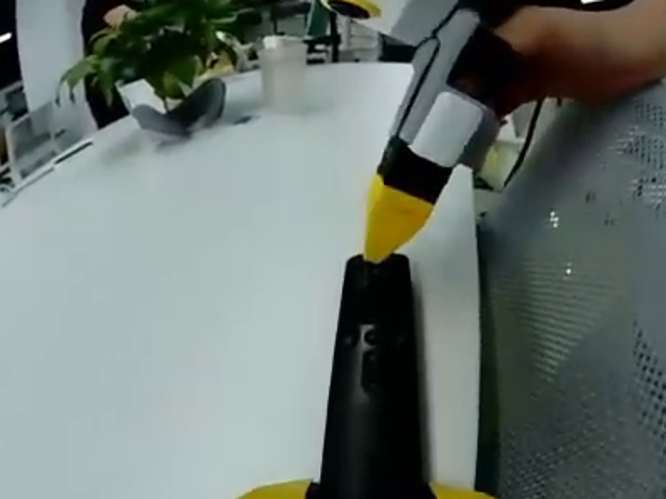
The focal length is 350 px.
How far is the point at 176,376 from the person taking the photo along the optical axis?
16.8cm

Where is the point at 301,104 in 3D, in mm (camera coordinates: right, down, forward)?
(-63, -270, 615)

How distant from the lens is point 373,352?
0.421 feet

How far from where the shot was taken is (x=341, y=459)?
102mm

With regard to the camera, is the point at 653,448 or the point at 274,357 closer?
the point at 653,448

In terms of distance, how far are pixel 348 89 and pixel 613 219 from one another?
739 mm

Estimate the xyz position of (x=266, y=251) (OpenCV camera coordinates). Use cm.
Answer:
(-4.8, 0.1, 25.1)

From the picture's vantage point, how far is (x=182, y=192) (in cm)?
35.8

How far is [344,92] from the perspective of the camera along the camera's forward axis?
72.7 cm

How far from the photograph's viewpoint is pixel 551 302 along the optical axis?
14.1 centimetres

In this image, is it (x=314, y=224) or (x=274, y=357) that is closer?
(x=274, y=357)

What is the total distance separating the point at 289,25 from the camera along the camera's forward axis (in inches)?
143.47

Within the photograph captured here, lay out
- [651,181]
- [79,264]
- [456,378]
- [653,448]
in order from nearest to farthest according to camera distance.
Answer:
[653,448] → [651,181] → [456,378] → [79,264]

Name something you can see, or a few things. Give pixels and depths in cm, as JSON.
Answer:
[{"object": "black remote control", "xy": [369, 399], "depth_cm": 11.4}, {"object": "white table", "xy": [105, 379], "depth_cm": 16.7}, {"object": "potted plant", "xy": [169, 54], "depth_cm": 51.8}]

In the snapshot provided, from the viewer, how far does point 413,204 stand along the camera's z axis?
15.6 centimetres

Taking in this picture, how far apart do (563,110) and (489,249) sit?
10.7 centimetres

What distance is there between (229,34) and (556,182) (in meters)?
0.666

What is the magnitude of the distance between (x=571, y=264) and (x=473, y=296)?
0.065 metres
